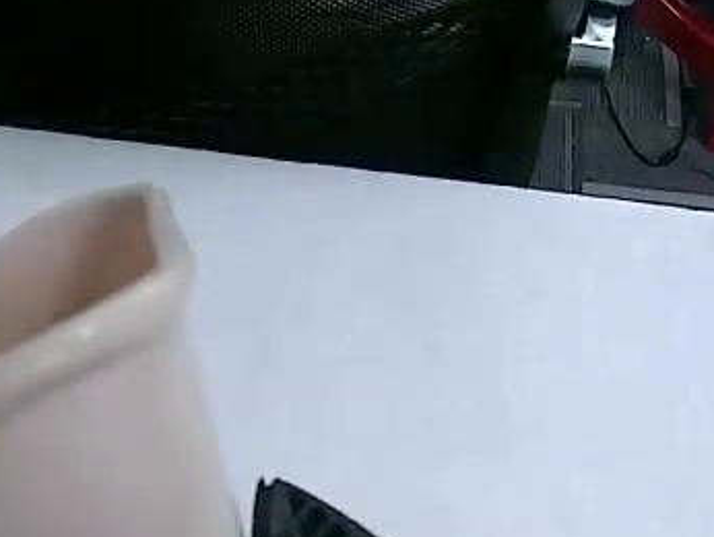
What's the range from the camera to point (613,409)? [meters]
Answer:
0.361 m
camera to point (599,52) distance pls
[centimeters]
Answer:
64.7 cm
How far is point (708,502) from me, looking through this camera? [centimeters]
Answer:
34.3 cm
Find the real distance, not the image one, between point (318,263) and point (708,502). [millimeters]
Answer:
173 mm
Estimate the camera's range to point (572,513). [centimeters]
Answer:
33.8 cm
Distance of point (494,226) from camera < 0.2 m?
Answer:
no
